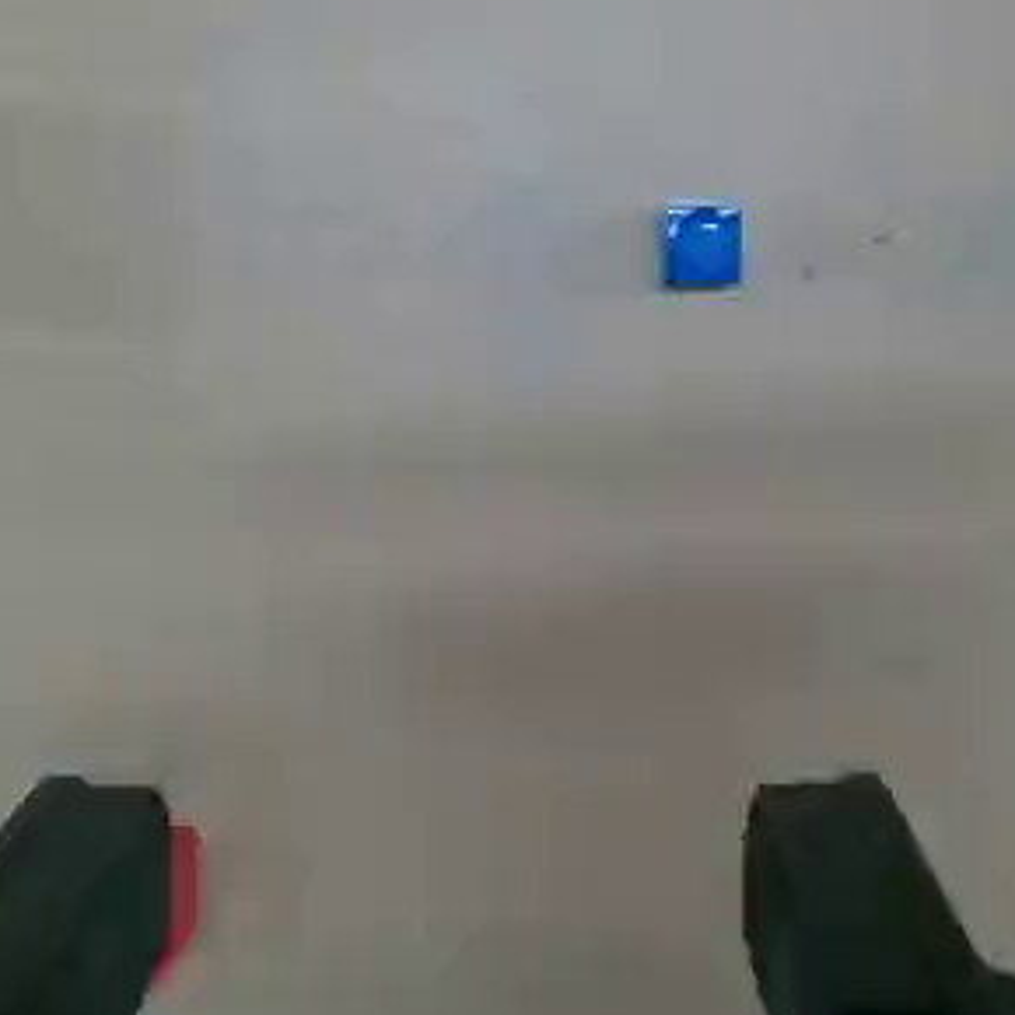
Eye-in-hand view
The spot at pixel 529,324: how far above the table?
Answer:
roughly 0.0 cm
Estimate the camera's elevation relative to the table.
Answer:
roughly 57.8 cm
